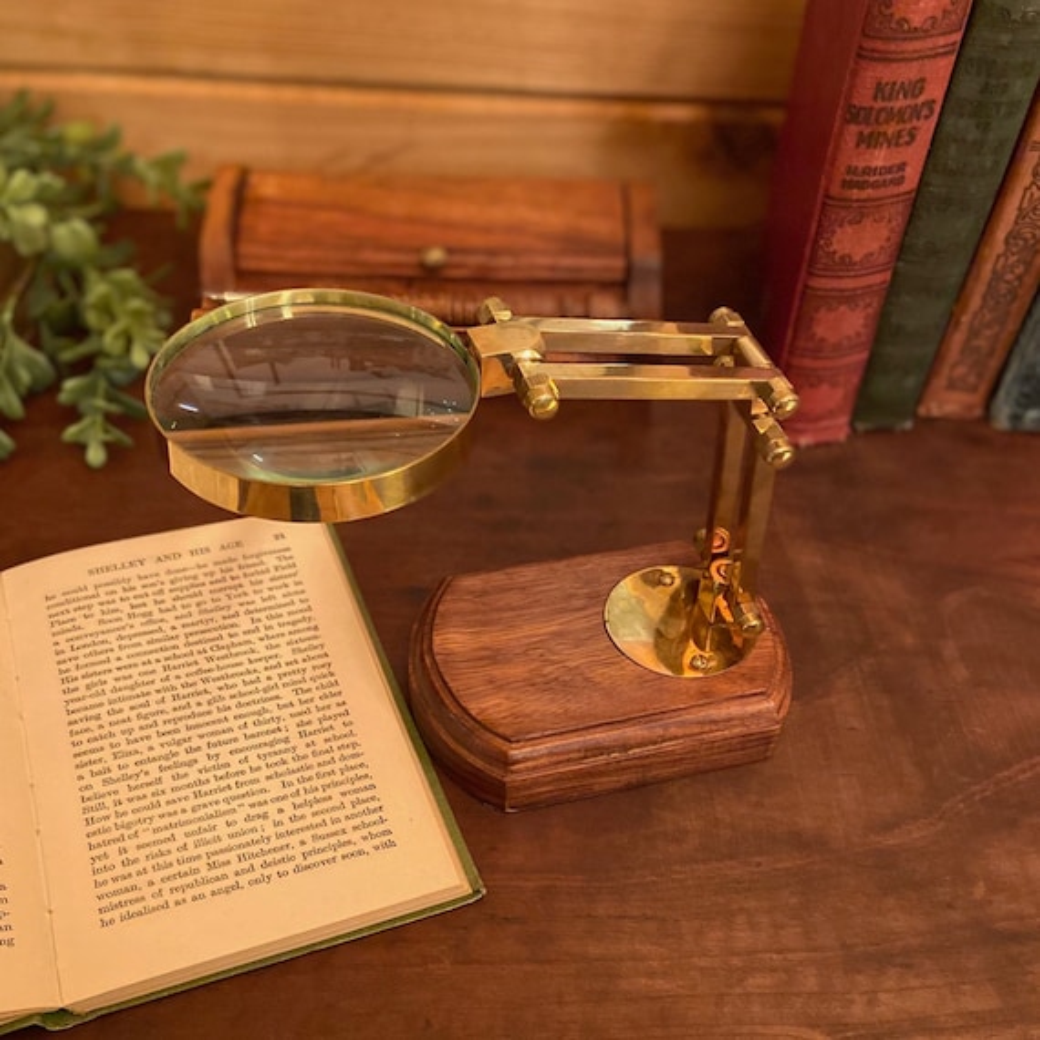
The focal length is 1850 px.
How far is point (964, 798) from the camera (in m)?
0.69
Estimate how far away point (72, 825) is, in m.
0.65
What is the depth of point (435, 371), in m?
0.62
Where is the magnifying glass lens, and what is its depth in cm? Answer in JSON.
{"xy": [312, 389], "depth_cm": 62.3}
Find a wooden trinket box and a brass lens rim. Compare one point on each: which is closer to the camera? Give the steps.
Wooden trinket box: pixel (436, 239), depth ≈ 83.4 cm
Brass lens rim: pixel (331, 489), depth ≈ 58.1 cm
Depths: 58.1 < 83.4
Closer: brass lens rim
